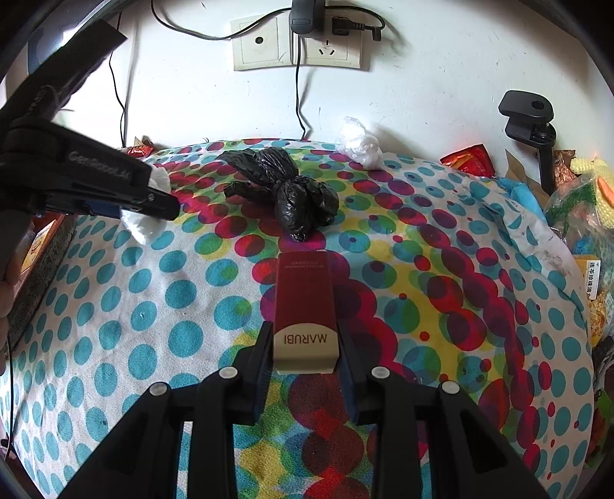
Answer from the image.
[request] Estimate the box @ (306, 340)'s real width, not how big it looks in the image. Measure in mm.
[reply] 27 mm
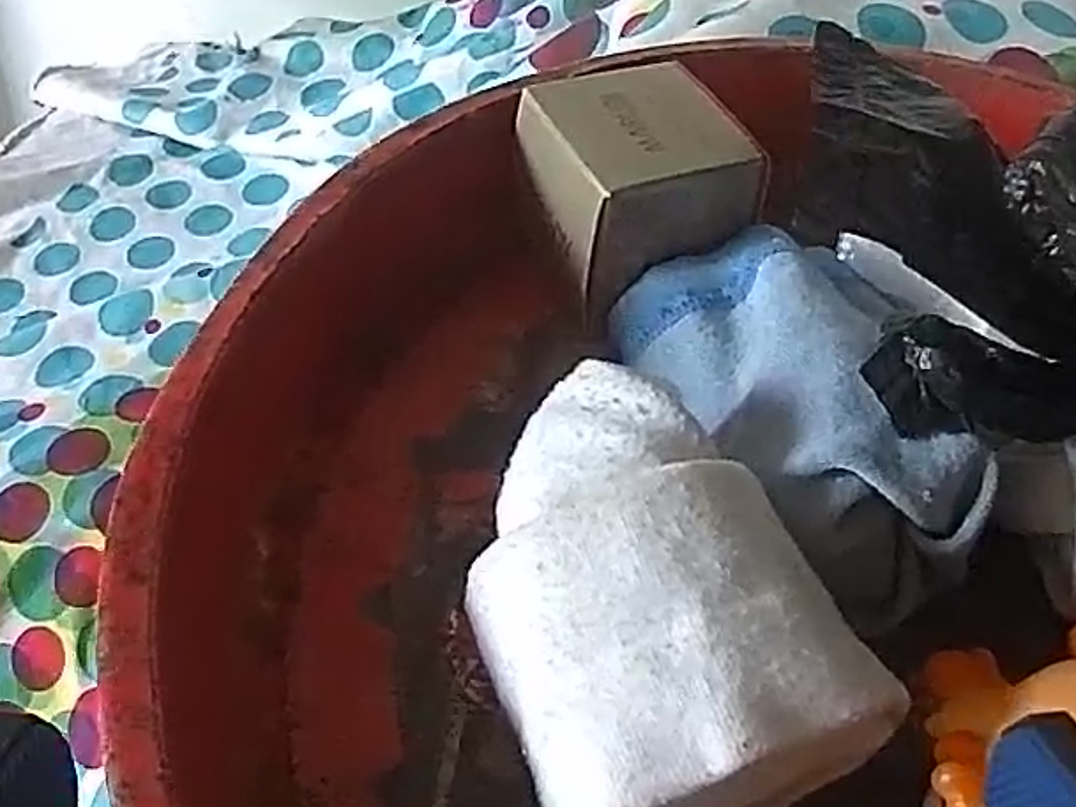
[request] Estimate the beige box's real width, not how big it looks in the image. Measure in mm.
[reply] 48 mm
